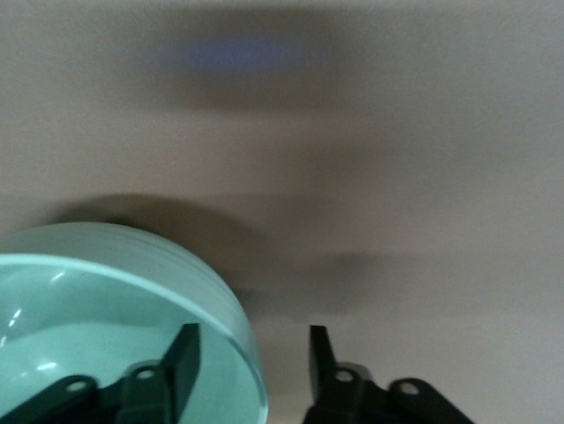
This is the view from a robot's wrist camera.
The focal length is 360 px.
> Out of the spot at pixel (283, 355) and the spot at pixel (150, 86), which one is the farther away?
spot at pixel (283, 355)
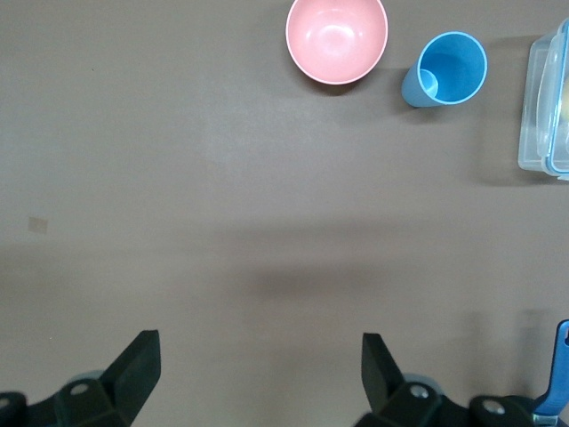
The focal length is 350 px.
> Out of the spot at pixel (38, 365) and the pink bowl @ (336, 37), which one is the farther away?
spot at pixel (38, 365)
